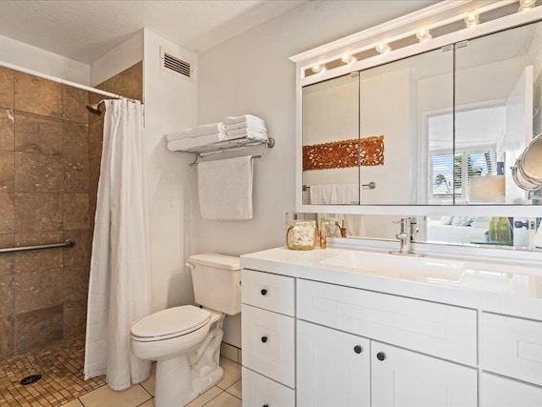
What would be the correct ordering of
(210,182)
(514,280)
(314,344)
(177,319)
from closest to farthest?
(514,280)
(314,344)
(177,319)
(210,182)

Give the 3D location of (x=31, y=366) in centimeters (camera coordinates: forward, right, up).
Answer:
(211, -170, -116)

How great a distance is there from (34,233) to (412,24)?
295 cm

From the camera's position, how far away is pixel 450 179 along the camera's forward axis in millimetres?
1368

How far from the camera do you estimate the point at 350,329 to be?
1.16 metres

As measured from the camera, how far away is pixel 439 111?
4.60ft

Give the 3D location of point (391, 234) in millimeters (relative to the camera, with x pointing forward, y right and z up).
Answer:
(1569, 652, -164)

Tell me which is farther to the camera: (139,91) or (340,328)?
(139,91)

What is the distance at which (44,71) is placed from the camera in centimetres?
248

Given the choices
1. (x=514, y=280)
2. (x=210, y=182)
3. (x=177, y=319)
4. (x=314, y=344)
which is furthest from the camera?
(x=210, y=182)

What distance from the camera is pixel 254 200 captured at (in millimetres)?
2088

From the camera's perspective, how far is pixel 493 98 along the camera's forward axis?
1.27 metres

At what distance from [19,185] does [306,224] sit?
2.21 m

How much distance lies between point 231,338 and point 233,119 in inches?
62.0

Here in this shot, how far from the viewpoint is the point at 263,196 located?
6.73 ft

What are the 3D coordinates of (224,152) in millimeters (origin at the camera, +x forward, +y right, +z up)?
(2246, -357, 386)

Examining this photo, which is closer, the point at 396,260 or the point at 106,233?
the point at 396,260

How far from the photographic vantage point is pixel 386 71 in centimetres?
157

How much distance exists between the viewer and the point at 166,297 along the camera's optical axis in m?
2.27

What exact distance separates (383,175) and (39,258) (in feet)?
8.72

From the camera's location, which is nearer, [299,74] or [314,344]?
[314,344]

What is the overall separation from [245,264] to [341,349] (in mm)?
588

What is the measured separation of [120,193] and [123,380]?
3.86ft
